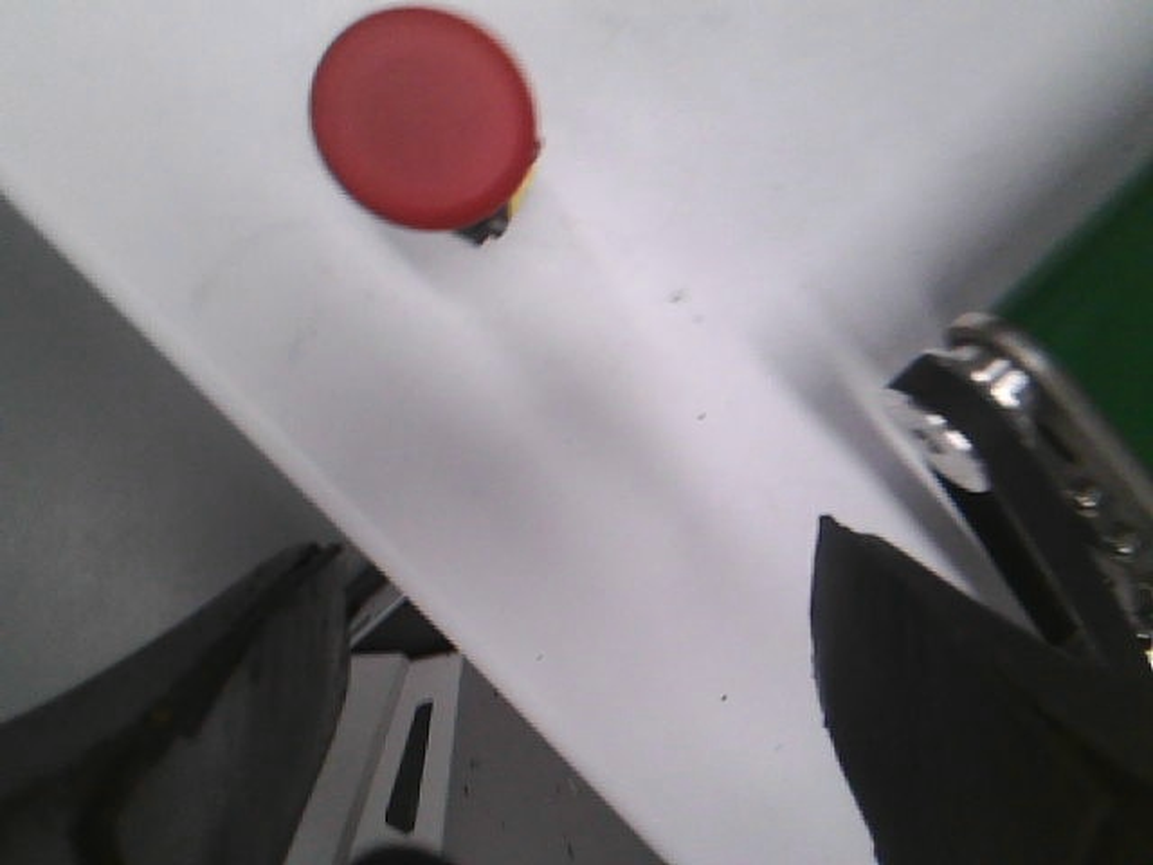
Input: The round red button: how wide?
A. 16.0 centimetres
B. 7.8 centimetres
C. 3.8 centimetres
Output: C. 3.8 centimetres
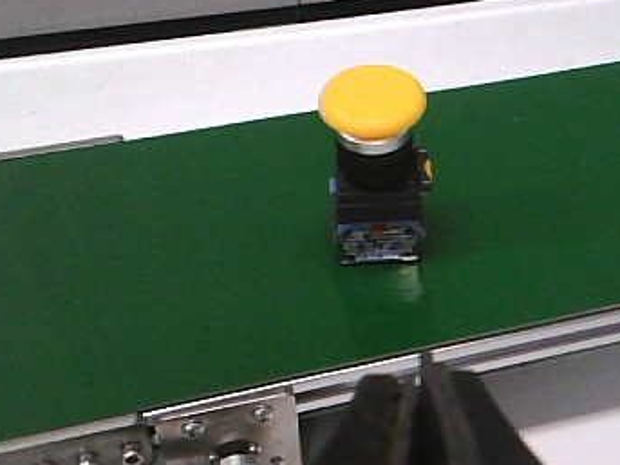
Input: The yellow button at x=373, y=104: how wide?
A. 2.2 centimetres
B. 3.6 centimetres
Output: B. 3.6 centimetres
